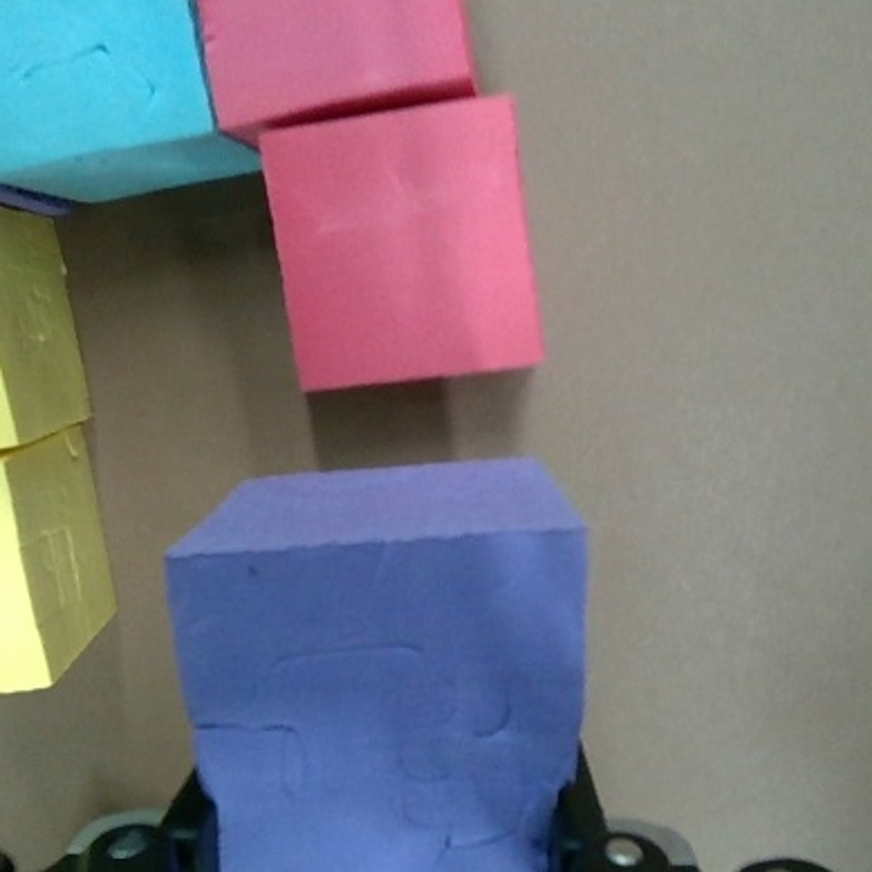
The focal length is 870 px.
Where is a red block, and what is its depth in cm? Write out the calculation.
Pixel: (402, 240)
Edges: (385, 112), (418, 379)
Apparent size = sqrt((418 - 385)**2 + (379 - 112)**2) = 269 px
Physical size ~ 6.0 cm
Distance = focal length * physical size / apparent size = 870 * 6.0 / 269 = 19.4 cm
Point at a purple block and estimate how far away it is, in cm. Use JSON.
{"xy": [379, 713], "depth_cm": 12.3}
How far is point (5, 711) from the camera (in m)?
0.302
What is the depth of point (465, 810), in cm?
12.6
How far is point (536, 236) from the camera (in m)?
0.252
